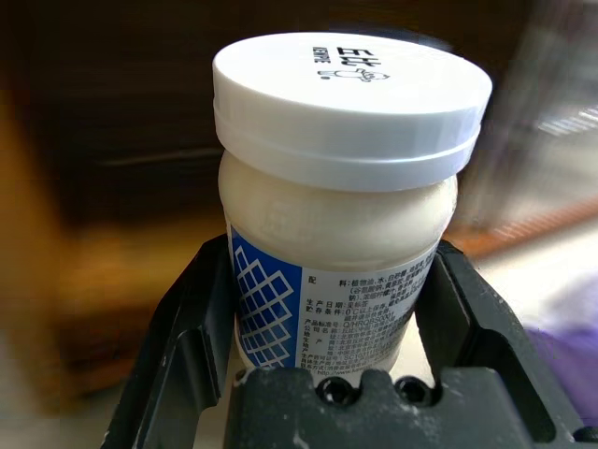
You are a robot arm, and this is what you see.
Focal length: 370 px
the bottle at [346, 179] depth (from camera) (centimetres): 5.8
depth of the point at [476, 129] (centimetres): 6.4
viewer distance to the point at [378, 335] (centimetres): 8.3
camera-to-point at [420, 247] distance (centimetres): 6.9
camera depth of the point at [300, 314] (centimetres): 7.6
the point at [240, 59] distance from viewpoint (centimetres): 6.9
